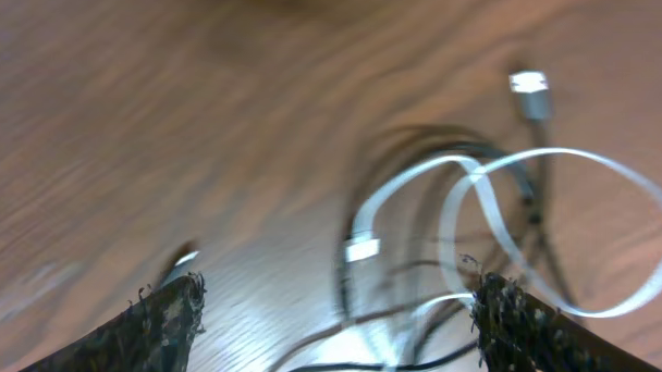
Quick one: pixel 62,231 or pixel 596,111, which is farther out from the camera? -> Pixel 596,111
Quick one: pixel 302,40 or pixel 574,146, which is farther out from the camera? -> Pixel 574,146
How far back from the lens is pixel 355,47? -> Approx. 212 millimeters
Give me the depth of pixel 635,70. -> Approx. 240 millimeters
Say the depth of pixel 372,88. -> Approx. 217 millimeters
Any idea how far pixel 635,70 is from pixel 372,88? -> Approx. 186 millimeters
